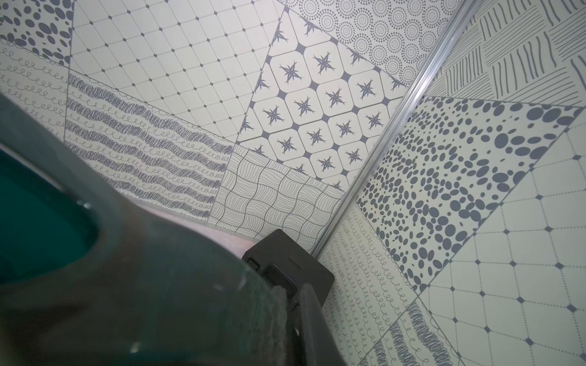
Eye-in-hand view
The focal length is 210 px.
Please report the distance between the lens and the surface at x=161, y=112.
54.2 cm
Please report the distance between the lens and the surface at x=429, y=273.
37.4 cm
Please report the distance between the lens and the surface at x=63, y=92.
50.6 cm
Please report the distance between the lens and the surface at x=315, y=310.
7.6 cm
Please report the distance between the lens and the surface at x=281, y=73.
53.4 cm
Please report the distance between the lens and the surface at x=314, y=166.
64.4 cm
